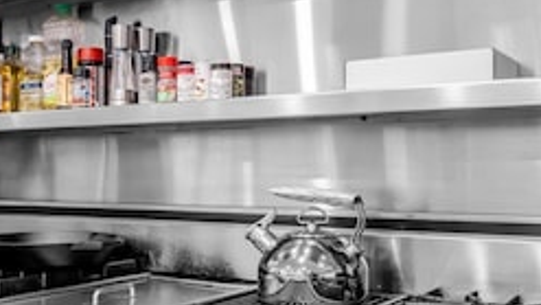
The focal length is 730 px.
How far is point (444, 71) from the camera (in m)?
1.26
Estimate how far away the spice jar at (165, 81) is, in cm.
167.3
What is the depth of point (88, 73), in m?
1.77
